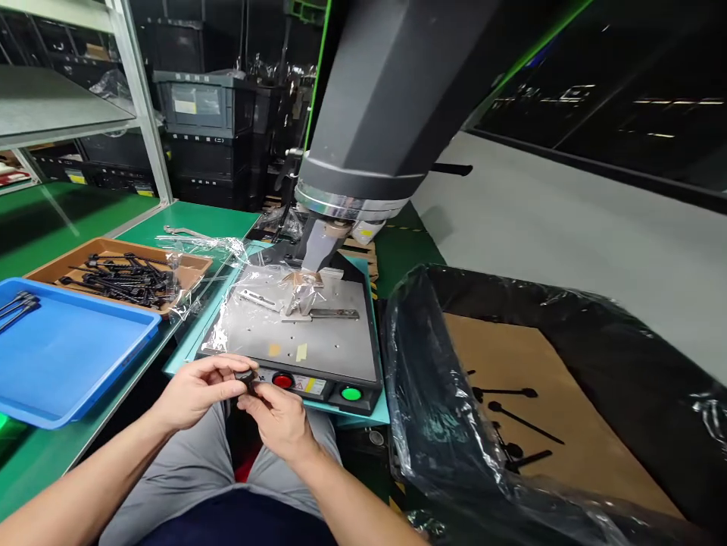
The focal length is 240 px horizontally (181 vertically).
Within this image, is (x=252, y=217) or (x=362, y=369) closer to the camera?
(x=362, y=369)

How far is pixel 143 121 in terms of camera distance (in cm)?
55.0

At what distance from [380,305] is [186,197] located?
139.9 cm

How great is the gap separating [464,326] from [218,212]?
1139 mm

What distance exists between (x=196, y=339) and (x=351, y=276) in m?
0.52

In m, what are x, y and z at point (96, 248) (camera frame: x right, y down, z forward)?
(-0.731, -0.096, 0.450)

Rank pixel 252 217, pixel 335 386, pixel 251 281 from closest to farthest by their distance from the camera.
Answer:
1. pixel 335 386
2. pixel 251 281
3. pixel 252 217

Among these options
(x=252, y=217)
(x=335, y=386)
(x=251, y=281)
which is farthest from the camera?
(x=252, y=217)

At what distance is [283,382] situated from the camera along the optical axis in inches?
18.36

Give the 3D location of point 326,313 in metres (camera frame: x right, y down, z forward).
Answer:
(-0.087, 0.135, 0.605)

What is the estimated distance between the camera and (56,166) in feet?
2.94

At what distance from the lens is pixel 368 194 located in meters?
0.28

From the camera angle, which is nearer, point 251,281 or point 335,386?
point 335,386

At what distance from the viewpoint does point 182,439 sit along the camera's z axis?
35.5 cm

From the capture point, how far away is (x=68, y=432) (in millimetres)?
218

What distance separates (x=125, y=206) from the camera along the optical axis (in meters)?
0.98

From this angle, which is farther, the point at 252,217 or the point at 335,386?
the point at 252,217

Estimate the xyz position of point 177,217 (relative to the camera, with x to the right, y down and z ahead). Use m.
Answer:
(-0.824, -0.352, 0.881)

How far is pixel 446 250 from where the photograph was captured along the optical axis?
9.212 ft

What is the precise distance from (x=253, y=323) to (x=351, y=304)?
281 millimetres

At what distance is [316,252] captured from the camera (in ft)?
1.32

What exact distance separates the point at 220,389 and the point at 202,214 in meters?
1.06

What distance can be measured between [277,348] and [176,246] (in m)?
0.47
